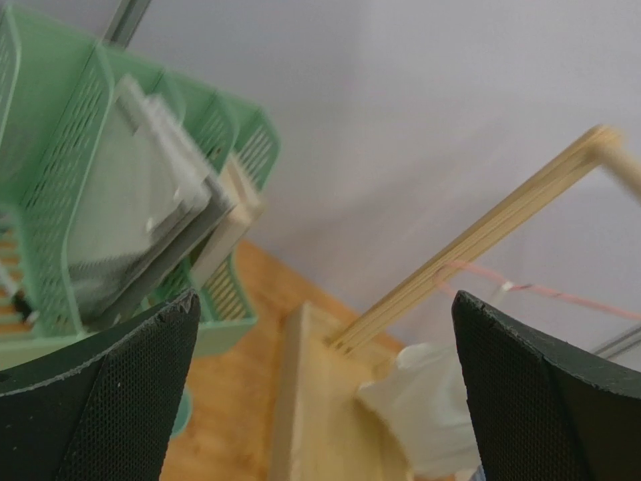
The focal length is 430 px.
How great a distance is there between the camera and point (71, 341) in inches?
17.37

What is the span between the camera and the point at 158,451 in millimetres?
114

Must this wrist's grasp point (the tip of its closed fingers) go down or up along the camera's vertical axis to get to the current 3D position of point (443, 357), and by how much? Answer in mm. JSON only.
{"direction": "down", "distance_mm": 128}

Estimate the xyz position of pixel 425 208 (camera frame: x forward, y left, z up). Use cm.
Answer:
(84.9, -20.6, 6.3)

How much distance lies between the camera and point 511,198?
636 mm

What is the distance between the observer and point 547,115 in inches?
29.27

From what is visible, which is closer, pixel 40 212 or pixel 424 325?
pixel 40 212

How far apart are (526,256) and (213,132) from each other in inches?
26.59

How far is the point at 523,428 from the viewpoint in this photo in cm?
9.4

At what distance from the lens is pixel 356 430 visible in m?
0.765

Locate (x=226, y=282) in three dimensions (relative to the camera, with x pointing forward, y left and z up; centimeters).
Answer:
(66.7, 14.4, -6.4)

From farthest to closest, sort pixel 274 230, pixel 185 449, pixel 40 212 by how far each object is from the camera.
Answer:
pixel 274 230 → pixel 185 449 → pixel 40 212

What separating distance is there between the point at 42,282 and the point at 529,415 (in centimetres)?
53.5

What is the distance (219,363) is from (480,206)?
0.561m

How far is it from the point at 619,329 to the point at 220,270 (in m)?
0.929

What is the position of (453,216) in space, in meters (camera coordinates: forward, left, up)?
(0.857, -0.263, 0.047)

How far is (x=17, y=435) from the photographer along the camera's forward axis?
0.205ft

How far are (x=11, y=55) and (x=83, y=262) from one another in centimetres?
21.9

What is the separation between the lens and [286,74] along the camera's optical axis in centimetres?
72.8

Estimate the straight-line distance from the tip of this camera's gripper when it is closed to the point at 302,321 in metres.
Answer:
0.649

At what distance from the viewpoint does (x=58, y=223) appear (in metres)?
0.481

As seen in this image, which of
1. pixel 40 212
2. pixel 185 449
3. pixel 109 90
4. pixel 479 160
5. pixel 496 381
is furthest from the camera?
pixel 479 160

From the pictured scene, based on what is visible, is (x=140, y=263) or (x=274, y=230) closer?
(x=140, y=263)

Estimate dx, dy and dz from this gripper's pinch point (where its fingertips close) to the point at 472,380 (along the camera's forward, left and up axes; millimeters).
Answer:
(-21, -44, -21)

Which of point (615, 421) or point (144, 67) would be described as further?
point (144, 67)

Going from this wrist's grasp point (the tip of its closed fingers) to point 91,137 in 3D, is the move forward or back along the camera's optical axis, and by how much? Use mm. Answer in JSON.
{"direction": "forward", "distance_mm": 305}
